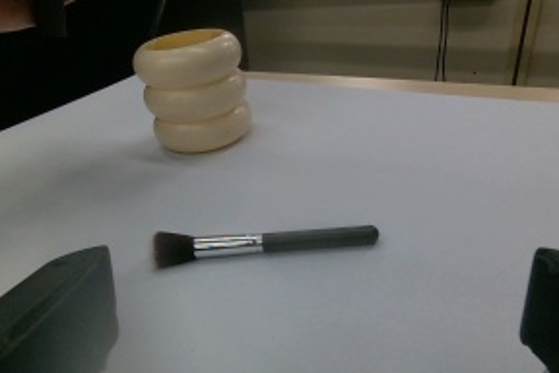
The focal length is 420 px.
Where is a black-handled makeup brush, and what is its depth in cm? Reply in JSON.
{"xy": [177, 247], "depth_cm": 27.8}
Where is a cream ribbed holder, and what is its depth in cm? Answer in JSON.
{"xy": [187, 63], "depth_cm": 36.3}
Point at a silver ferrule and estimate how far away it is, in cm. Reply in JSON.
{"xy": [226, 245], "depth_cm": 27.6}
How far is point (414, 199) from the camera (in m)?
0.303
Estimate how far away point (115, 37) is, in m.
0.999
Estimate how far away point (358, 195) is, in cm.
31.8
